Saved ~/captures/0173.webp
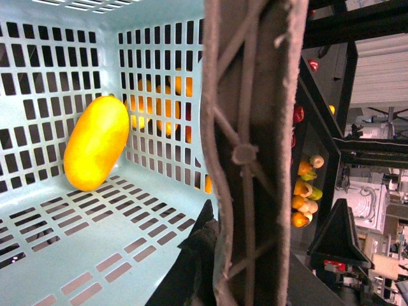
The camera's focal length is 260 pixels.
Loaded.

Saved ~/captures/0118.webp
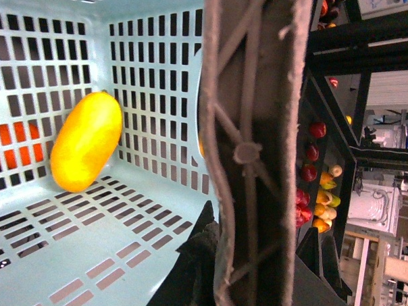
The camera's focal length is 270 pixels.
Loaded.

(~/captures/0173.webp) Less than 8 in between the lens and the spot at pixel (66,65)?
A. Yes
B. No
B
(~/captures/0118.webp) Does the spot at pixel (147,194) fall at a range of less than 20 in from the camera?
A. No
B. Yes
B
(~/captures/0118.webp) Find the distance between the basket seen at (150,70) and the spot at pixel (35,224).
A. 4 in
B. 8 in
B
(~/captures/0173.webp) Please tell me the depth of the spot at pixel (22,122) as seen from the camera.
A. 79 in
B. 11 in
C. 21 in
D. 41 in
B
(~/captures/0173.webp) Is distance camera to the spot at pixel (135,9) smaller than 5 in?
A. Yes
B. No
B
